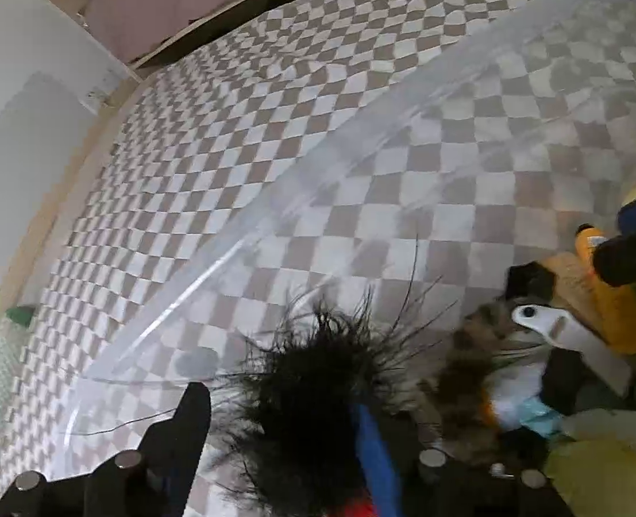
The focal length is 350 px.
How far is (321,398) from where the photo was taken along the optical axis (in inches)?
5.38

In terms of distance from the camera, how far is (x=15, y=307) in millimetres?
694

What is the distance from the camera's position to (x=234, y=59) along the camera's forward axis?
2.322 feet

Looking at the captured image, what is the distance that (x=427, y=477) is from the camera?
0.226ft

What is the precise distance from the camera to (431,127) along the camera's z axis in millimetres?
364

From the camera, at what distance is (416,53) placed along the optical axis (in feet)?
1.42

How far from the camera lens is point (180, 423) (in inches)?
3.31

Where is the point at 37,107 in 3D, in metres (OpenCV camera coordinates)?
(-0.813, -0.495, 0.744)

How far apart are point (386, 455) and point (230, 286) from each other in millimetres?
335

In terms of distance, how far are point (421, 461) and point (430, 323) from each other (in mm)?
206

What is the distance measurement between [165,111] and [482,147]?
735 mm

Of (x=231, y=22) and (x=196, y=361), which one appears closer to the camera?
(x=196, y=361)

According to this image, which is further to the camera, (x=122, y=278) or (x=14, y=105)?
(x=14, y=105)

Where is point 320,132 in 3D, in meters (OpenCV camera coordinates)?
(0.006, -0.166, 0.448)

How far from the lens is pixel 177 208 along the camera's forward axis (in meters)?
0.53

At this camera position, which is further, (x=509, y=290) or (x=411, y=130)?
(x=411, y=130)

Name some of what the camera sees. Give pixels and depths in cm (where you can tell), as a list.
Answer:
- clear plastic tub (338, 149)
- black feathery tuft (309, 413): 13.6 cm

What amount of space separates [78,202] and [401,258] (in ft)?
2.87
